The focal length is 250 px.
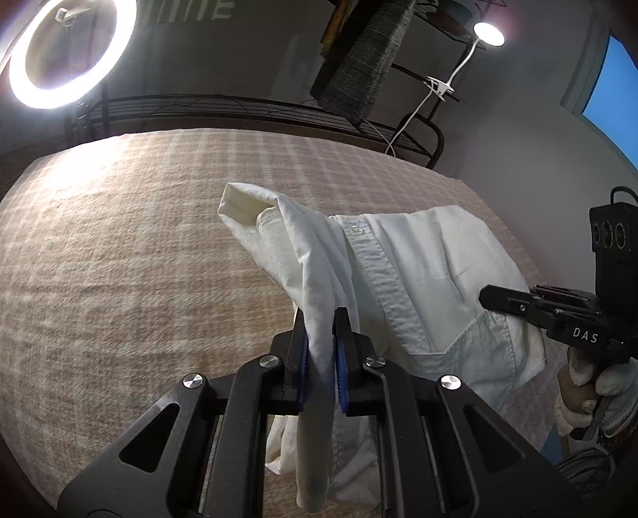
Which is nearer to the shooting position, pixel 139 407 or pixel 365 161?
pixel 139 407

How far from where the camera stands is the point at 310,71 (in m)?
1.12

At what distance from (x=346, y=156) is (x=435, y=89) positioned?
0.66m

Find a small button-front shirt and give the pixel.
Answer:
(403, 279)

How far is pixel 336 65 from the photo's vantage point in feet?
1.97

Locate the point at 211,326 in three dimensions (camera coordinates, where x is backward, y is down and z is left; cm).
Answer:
(-18.5, 5.9, 9.1)

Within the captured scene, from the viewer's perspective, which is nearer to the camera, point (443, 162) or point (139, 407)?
point (139, 407)

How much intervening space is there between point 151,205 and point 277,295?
0.20 m

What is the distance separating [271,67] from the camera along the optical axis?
3.375ft

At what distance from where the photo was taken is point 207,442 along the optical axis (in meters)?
0.05

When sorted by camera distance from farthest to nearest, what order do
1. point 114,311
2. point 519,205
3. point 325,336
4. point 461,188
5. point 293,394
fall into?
point 519,205 → point 461,188 → point 114,311 → point 325,336 → point 293,394

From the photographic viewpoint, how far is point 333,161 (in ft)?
1.41

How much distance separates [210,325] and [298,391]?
0.14m

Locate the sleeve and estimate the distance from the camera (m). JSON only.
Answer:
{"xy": [247, 207], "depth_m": 0.155}

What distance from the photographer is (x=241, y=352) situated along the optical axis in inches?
7.10

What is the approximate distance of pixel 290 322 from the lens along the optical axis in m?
0.21

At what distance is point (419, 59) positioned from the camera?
111.5 cm

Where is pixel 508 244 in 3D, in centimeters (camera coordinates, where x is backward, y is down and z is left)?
(-49.4, -2.9, -48.1)

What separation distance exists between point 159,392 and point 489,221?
2.373 feet

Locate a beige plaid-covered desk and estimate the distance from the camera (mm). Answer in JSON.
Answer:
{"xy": [120, 259], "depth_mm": 190}
